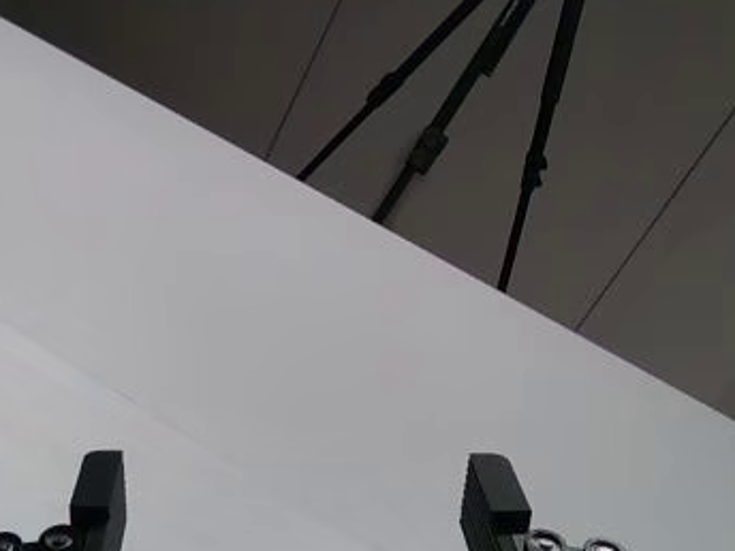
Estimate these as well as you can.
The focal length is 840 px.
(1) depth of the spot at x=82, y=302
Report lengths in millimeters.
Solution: 624 mm
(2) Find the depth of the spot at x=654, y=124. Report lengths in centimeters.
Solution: 352.1 cm
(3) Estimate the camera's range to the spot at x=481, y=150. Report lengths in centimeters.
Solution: 351.2 cm
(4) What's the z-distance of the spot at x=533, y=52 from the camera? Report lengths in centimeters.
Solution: 328.1 cm
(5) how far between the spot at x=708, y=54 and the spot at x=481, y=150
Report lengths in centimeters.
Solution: 89.4 cm
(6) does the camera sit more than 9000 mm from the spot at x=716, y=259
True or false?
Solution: false
